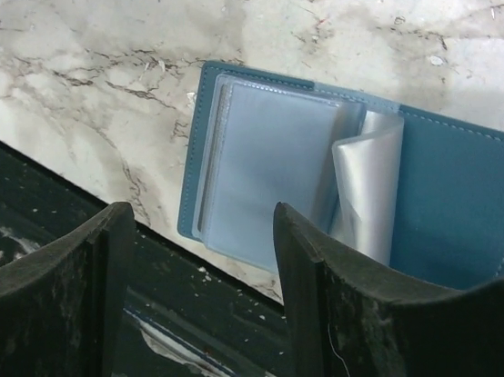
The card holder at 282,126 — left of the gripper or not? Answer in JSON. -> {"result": false}
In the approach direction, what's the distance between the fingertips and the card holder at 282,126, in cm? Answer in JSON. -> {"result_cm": 5.4}
